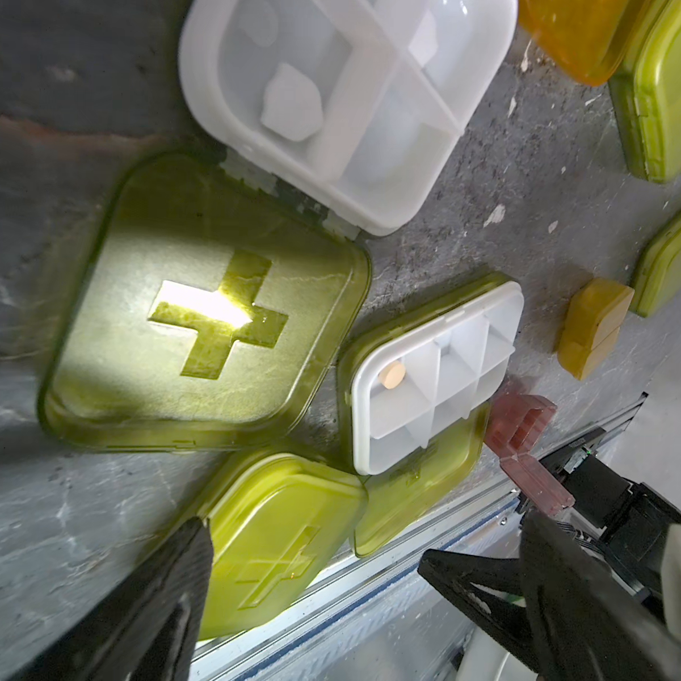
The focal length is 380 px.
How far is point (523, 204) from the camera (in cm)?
16.7
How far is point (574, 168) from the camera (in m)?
0.178
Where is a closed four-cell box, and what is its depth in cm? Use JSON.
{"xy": [281, 542], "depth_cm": 13.6}
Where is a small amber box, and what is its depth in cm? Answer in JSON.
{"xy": [593, 327], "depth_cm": 23.9}
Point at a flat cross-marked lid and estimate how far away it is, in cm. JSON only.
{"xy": [205, 307], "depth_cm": 9.8}
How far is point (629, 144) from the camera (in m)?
0.190
